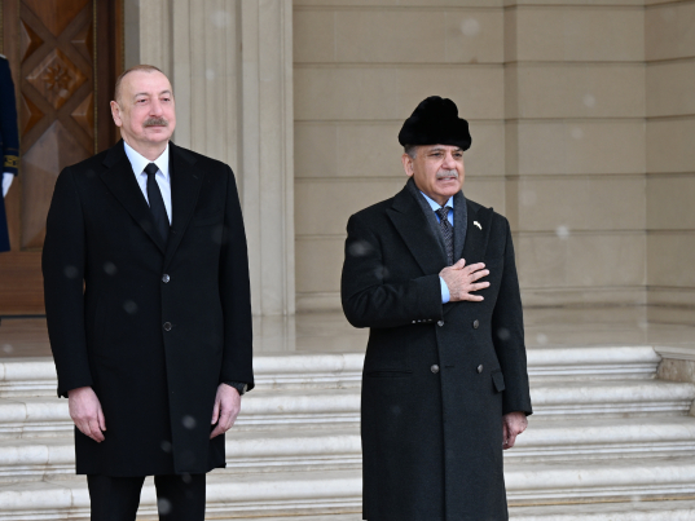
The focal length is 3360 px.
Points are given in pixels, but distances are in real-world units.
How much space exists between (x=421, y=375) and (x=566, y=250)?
14643 mm

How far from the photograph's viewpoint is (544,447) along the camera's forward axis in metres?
14.6

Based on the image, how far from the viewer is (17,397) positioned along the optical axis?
14.5m

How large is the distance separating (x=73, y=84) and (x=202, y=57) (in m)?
1.41

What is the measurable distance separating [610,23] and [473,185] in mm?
1503

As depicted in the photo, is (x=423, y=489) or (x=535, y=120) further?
(x=535, y=120)

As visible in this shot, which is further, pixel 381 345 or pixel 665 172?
pixel 665 172

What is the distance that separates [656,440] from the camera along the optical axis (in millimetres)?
14778

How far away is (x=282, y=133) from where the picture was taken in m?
21.6

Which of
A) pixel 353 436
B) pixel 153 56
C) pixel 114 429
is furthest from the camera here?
pixel 153 56

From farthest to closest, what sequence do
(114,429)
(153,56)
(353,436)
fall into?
(153,56) → (353,436) → (114,429)

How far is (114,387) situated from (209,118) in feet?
41.6

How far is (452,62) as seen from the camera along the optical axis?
23038 mm

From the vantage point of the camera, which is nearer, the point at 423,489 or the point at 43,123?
the point at 423,489

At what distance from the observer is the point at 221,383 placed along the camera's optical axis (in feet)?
28.8

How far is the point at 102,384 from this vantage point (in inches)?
338

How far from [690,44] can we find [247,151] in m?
3.41

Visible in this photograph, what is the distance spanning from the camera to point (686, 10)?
75.4ft

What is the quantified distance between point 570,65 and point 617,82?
42cm

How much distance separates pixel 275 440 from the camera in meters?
14.1

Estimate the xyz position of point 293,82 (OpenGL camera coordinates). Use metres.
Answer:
(-0.36, 1.19, -22.32)

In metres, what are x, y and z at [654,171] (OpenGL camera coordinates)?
(2.16, 0.63, -23.66)

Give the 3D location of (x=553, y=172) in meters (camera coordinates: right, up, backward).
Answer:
(1.42, 0.61, -23.29)
